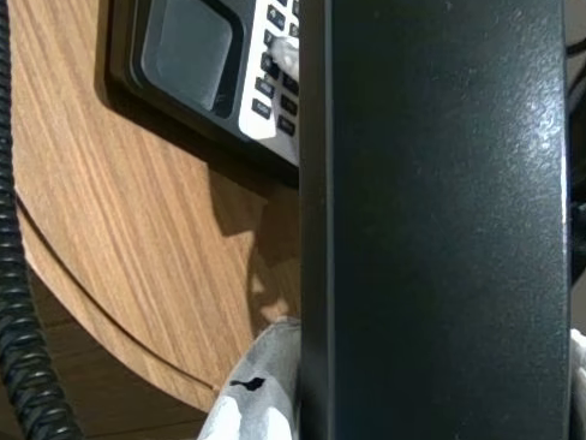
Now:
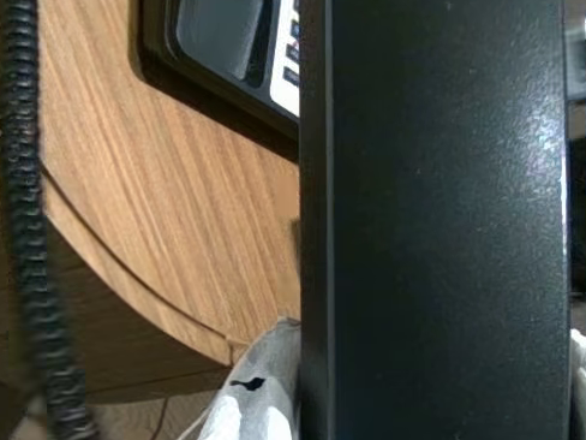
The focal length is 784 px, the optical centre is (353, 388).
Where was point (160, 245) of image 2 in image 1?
[148, 299]
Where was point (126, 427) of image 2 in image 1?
out of view
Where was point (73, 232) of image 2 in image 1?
[62, 287]
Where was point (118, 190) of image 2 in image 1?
[108, 247]
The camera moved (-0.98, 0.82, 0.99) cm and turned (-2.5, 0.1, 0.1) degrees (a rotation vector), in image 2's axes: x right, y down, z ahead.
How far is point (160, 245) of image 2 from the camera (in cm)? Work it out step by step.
In image 1: (148, 299)
Lens distortion: small
With the camera's turn undone = (148, 299) rotated by (2.5, -0.1, -0.1) degrees = (145, 264)
Shift in y = 264 - 245 = 19 px
Pixels from centre = 264 - 388 = -124 px
Depth = (focal length * move down - pixels from centre * move ahead) / shift = (784 * 0.82 - (-124) * 0.99) / 19 = (642.88 - (-122.76)) / 19 = 765.64 / 19 = 40.3 cm
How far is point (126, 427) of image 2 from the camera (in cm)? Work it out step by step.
In image 1: out of view, so can't triangulate
Depth ≈ 114.6 cm
